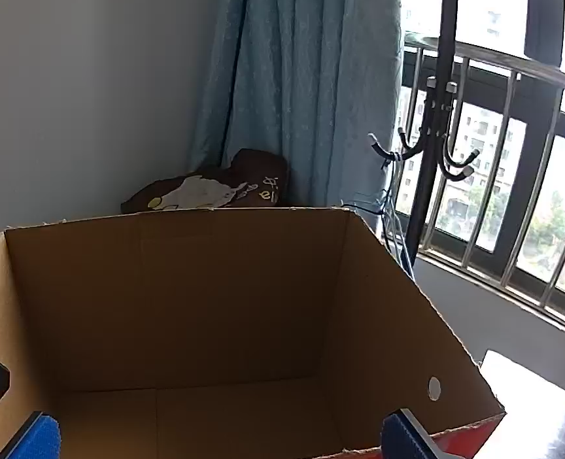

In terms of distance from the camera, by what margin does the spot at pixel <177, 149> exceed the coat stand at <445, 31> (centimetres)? ~62.6 cm.
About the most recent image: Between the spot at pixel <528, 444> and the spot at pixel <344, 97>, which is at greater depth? The spot at pixel <344, 97>.
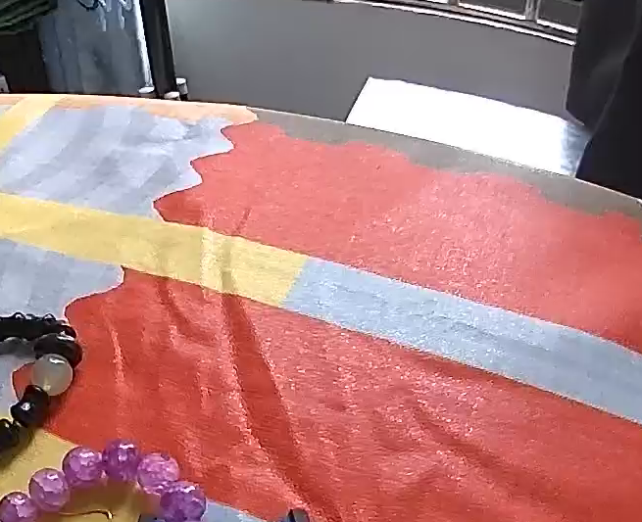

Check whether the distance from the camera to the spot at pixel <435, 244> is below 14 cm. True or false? False.
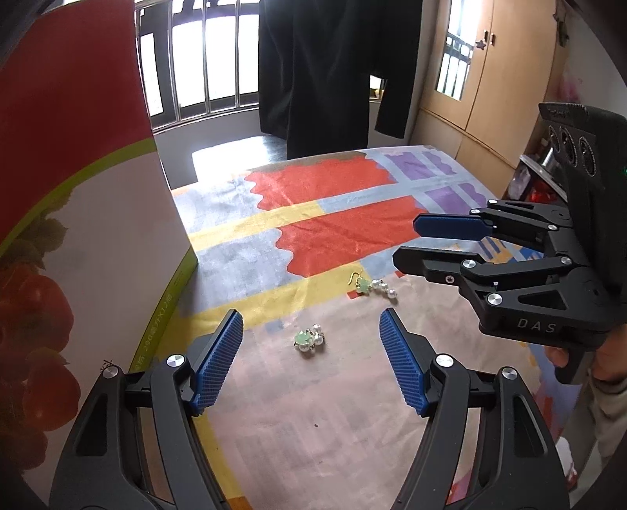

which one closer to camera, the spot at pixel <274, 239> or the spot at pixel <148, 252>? The spot at pixel <148, 252>.
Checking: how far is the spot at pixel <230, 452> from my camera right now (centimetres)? ~11.1 cm.
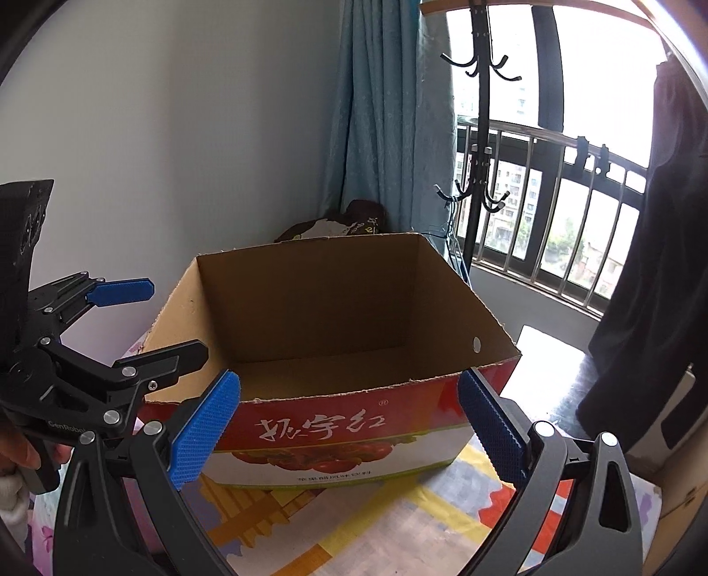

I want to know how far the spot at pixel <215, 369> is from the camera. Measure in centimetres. ~35.5 cm.
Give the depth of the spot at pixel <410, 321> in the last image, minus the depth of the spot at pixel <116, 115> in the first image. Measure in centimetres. -57.6 cm.
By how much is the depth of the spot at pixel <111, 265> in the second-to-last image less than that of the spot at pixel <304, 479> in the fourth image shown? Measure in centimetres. 14.8 cm.
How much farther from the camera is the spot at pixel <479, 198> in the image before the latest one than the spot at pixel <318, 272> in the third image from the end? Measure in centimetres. 12.0 cm.
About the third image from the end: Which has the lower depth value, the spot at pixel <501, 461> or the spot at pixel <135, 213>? The spot at pixel <501, 461>.
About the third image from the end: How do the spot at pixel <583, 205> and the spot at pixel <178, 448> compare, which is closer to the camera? The spot at pixel <178, 448>.
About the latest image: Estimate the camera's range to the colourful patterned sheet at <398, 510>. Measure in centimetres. ~24.5 cm.
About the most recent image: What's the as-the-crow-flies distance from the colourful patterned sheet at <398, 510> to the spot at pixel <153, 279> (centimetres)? ~99.2 cm.
